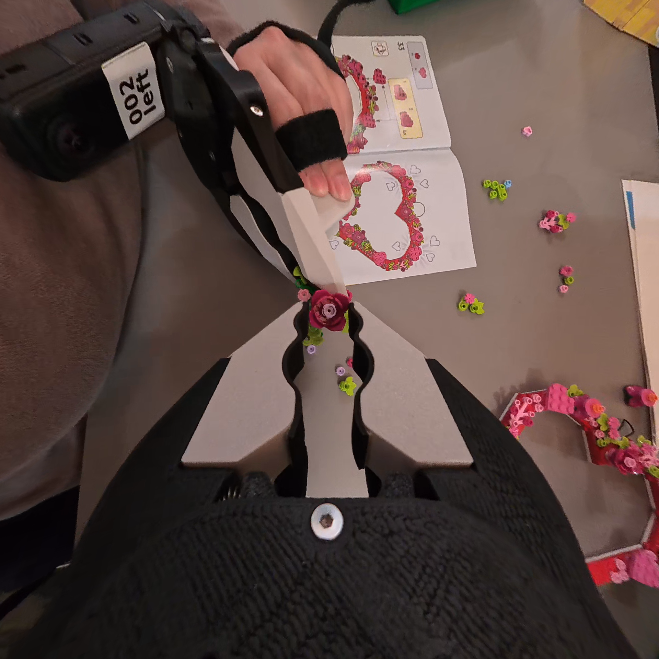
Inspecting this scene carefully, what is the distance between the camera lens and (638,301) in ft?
0.933

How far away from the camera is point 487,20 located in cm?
30.2

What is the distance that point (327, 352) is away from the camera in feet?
0.783

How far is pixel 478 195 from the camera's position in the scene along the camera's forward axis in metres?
0.276

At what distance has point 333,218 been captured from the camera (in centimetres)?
16.1

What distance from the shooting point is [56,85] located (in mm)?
119

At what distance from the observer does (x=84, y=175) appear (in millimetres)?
170

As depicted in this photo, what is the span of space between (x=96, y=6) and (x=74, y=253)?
0.184 m

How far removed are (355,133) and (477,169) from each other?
0.129m

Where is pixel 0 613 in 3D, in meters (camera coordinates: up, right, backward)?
(-0.655, -0.758, -0.638)

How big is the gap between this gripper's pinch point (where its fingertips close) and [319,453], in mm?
138

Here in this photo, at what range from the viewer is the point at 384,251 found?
25.7cm

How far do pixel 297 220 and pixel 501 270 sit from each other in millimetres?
225

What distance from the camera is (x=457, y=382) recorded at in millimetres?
85

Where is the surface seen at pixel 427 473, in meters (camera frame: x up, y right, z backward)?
(-0.032, 0.022, -0.062)

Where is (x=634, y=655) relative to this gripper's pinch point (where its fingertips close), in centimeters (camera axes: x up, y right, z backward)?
(-6.0, 4.4, 11.4)

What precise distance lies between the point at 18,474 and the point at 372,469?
0.268m

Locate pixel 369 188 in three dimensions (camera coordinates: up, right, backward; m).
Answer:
(0.131, 0.037, -0.257)

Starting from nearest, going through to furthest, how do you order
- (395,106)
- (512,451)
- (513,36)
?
(512,451) < (395,106) < (513,36)

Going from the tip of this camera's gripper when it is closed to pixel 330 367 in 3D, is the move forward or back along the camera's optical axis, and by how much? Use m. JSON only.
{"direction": "forward", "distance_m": 0.084}

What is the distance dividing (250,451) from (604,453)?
0.330 m

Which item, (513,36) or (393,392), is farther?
(513,36)

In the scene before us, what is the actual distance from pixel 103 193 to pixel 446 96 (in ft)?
1.064

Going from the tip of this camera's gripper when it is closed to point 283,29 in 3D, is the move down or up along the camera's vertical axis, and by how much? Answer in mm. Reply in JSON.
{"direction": "up", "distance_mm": 149}

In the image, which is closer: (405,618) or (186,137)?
(405,618)

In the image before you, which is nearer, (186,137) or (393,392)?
(393,392)

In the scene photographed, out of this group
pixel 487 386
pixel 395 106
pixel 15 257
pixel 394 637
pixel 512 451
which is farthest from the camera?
pixel 395 106
